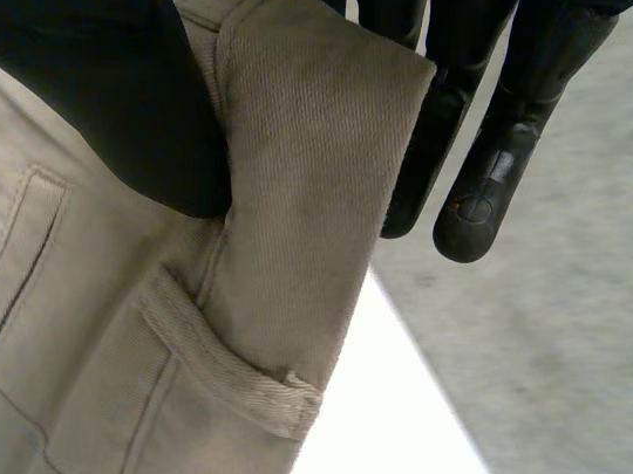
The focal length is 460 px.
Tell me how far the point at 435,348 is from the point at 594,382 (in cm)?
21.5

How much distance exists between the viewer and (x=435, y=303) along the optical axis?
27.70 inches

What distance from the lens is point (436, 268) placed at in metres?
0.703

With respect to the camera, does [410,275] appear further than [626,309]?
Yes

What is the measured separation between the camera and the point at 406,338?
71.3cm

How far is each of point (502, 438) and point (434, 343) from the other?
6.37 inches

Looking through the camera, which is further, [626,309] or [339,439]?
[626,309]

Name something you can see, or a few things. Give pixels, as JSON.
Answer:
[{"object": "waistband", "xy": [185, 357]}]

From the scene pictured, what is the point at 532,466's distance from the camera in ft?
2.059

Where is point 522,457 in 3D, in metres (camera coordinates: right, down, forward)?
(0.290, 0.311, 0.635)

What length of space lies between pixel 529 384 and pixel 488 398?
6.3 cm

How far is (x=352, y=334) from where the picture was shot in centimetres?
60.6

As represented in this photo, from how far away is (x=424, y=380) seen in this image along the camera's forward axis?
67.9 cm

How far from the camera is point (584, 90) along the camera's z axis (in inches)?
23.11

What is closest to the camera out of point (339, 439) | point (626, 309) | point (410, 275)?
point (339, 439)

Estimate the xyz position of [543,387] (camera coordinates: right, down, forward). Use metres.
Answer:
(0.310, 0.207, 0.618)

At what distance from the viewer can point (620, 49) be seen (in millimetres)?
564

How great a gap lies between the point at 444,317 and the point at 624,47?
0.422m
